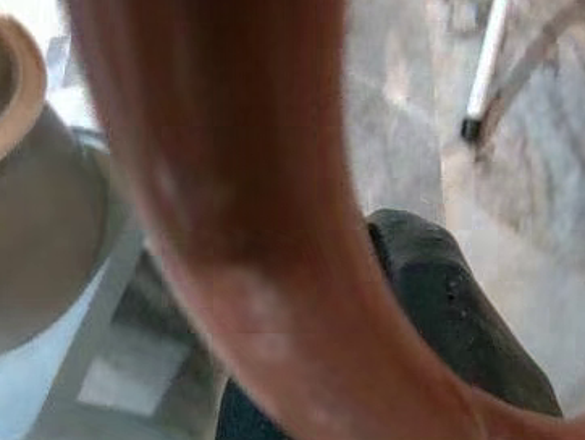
[request] Does the spot at pixel [445, 36] fall at a range of less than 2.2 meters from the camera?
A: No
B: Yes
[reply] B
[request] The spot at pixel [191, 128] or the spot at pixel [31, 401]: which one is farther away from the camera?
A: the spot at pixel [31, 401]
B: the spot at pixel [191, 128]
[reply] A
[request] Tell me which of the spot at pixel [218, 21] and the spot at pixel [437, 93] is more distant from the lens.
A: the spot at pixel [437, 93]
B: the spot at pixel [218, 21]
[reply] A
[request] The spot at pixel [404, 324] vs the spot at pixel [372, 167]: is the first one nearer the camera?
A: Yes
B: No
[reply] A
